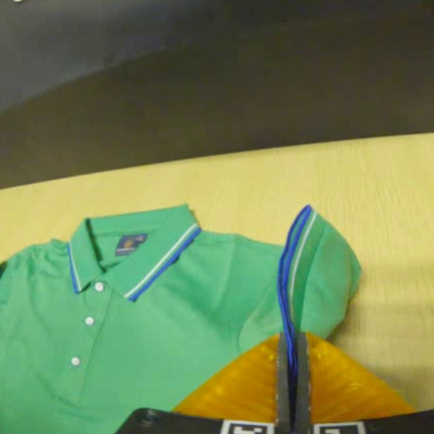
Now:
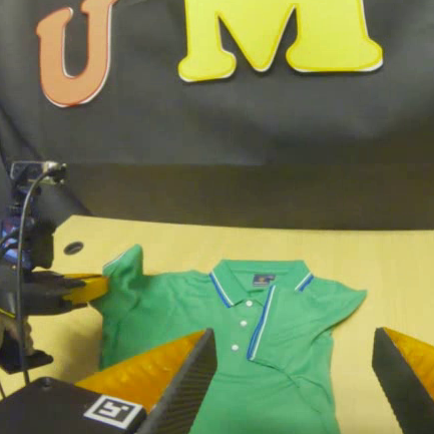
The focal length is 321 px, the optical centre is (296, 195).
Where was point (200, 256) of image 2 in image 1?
[71, 218]
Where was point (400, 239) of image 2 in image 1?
[349, 153]
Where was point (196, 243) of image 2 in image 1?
[71, 201]
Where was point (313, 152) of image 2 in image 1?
[167, 32]
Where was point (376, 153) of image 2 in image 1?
[267, 10]
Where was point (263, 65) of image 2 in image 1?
out of view
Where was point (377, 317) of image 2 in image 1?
hidden
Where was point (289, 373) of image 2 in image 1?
hidden
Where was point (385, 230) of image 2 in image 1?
[324, 142]
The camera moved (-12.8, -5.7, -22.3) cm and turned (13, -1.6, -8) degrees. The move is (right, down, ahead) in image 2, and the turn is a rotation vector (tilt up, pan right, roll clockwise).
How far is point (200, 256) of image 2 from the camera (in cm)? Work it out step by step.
Match in image 1: (71, 218)
Lens distortion: too large to triangulate
Estimated depth ≈ 58.3 cm
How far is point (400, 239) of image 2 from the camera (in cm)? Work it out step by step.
Match in image 1: (349, 153)
Lens distortion: too large to triangulate
Estimated depth ≈ 60.3 cm
